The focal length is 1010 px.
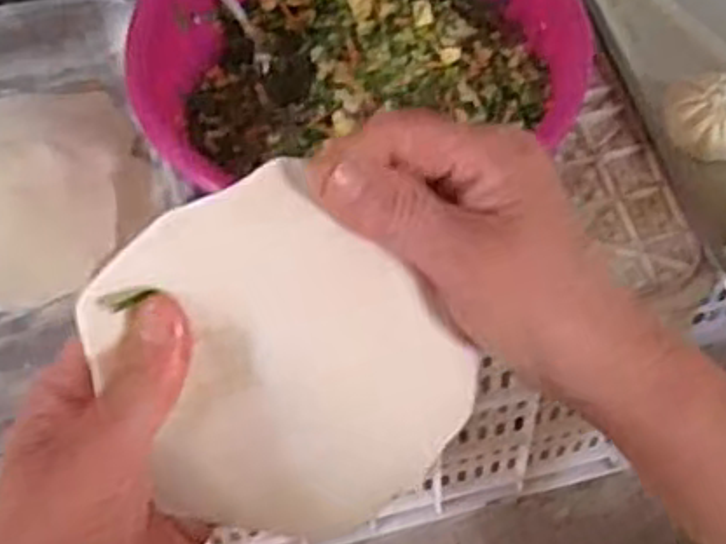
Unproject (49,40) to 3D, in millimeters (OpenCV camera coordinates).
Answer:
(-263, -196, 881)

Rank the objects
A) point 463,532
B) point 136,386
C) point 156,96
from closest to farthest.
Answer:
point 136,386 < point 156,96 < point 463,532

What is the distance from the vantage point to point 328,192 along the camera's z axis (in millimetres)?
319

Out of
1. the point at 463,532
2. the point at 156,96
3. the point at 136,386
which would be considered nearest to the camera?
the point at 136,386

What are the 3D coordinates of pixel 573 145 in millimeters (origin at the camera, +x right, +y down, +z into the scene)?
(178, -107, 837)

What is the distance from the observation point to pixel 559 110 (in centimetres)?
71.2

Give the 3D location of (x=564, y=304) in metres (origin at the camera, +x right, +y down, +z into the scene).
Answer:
(0.065, 0.010, 0.320)

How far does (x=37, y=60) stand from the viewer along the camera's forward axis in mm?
877

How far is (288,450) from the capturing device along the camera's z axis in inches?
13.33

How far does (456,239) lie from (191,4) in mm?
564

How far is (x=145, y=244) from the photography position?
12.41 inches

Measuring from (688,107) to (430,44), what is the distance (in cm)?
24.1

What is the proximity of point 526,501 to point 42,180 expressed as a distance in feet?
1.70

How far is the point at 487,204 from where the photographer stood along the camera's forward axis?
0.33 m

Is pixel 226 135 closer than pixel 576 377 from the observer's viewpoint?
No

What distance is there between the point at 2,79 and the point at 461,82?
39.1cm

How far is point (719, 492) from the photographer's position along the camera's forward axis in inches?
12.60

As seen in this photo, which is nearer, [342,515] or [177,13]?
[342,515]

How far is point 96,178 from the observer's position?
77.8 cm

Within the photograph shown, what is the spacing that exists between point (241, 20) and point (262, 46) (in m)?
0.03

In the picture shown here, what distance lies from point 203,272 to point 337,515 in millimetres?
95

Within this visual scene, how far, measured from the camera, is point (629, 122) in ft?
2.73

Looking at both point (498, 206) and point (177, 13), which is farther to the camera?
point (177, 13)
